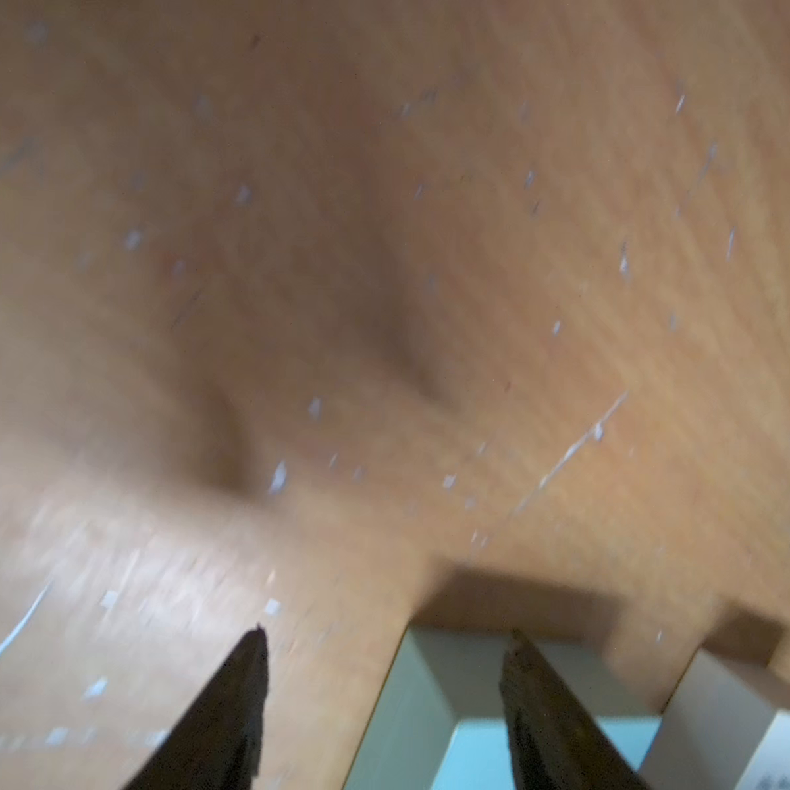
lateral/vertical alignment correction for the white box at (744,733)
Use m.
right: 0.171 meters and down: 0.130 meters
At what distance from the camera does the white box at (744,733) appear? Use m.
0.199 meters
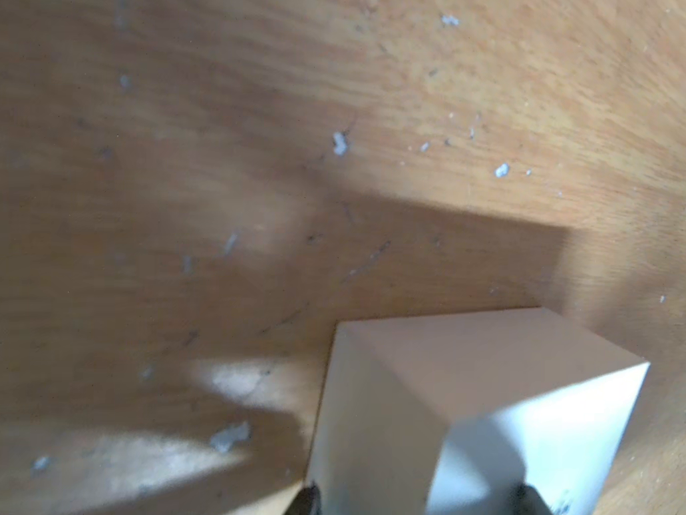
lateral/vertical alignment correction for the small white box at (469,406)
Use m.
right: 0.012 meters and up: 0.030 meters
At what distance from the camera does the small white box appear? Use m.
0.078 meters
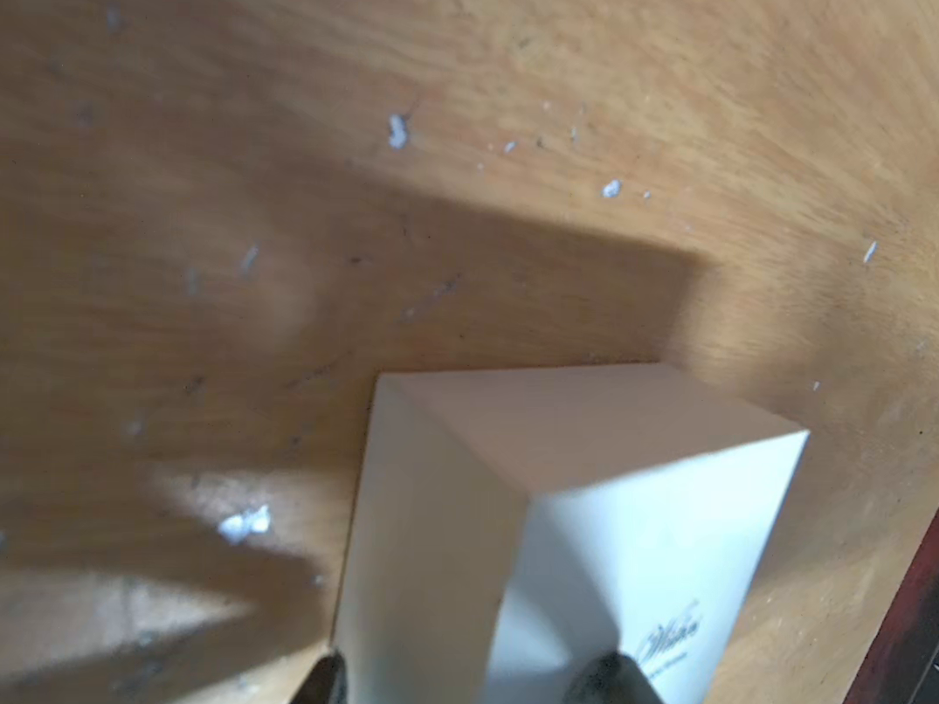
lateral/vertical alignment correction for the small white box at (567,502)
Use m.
right: 0.014 meters and up: 0.040 meters
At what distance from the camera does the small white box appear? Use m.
0.071 meters
